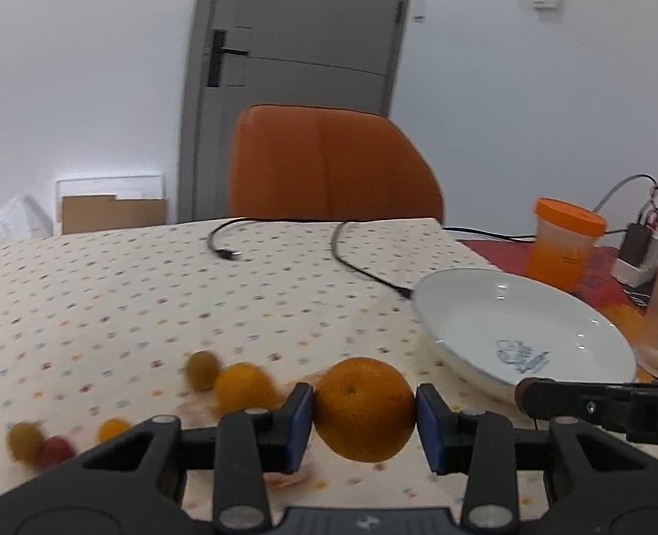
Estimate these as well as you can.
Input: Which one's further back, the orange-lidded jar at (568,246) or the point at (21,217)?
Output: The point at (21,217).
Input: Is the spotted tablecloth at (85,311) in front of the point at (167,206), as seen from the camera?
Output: Yes.
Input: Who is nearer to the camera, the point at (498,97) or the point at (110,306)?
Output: The point at (110,306).
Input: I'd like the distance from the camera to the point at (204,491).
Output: 19.3 cm.
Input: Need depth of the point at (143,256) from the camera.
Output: 43.9 cm.
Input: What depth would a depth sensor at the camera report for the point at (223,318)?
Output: 34.8 cm.
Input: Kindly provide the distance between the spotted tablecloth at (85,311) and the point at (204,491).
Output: 21.6 cm.
